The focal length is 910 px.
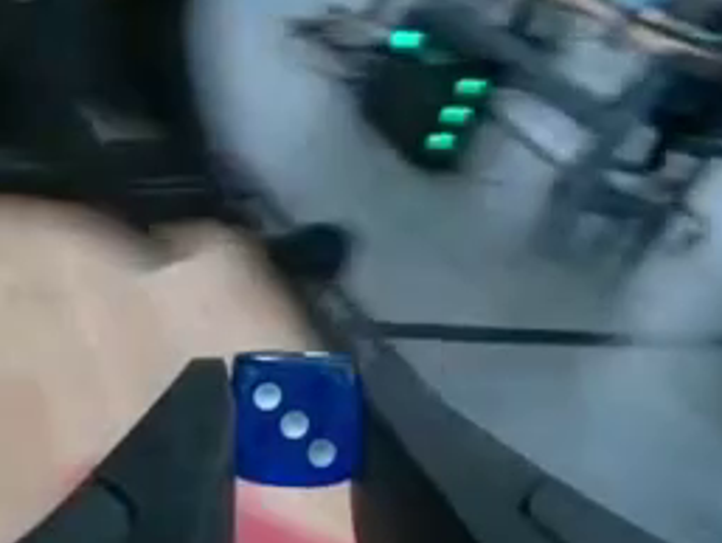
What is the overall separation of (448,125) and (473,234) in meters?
0.68

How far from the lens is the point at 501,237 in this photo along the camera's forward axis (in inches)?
128.94

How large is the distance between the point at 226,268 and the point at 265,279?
2.8 cm

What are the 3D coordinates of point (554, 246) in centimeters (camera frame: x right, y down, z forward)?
(67.6, -9.4, 342.4)

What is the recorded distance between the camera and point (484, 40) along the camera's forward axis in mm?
3760

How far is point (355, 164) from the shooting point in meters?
3.26

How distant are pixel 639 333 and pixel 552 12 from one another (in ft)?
4.68

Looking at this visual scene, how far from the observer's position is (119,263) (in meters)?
0.55

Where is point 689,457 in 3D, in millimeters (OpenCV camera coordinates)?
(822, 471, 2492)

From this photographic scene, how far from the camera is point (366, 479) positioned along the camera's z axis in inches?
3.72

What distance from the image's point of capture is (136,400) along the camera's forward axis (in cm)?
45.1

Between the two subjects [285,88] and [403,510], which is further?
[285,88]

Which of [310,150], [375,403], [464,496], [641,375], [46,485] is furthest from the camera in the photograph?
[310,150]

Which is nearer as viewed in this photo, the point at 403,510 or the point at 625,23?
the point at 403,510

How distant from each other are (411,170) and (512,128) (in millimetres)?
745

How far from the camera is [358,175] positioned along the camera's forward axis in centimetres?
317.3

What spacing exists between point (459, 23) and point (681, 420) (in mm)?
1917

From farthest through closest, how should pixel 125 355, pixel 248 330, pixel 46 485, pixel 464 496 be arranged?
pixel 248 330 → pixel 125 355 → pixel 46 485 → pixel 464 496

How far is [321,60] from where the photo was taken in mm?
4114

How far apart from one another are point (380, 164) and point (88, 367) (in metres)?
2.97

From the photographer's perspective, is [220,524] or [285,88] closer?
[220,524]

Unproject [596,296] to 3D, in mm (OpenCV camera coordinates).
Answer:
(765, 81, 3195)

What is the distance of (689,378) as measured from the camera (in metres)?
2.91
